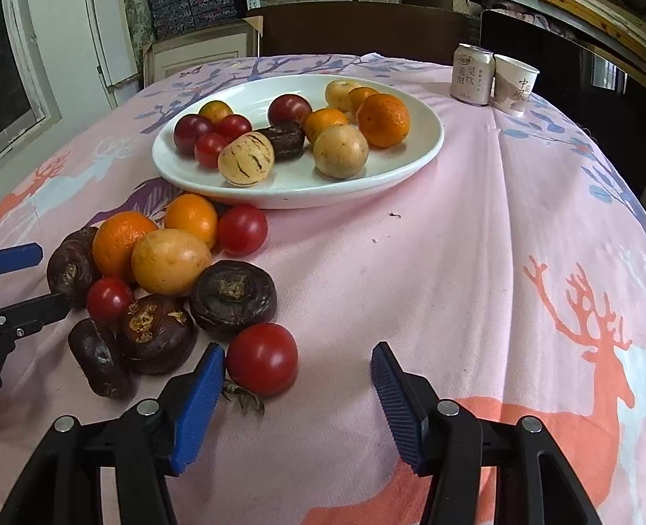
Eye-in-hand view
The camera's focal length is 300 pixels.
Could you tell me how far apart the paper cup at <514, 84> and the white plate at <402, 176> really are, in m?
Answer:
0.340 meters
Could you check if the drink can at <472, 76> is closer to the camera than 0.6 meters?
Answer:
yes
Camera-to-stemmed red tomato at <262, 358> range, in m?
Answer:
0.111 meters
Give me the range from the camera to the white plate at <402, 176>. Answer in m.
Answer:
0.179 meters
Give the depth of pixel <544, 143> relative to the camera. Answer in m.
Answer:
0.283 meters
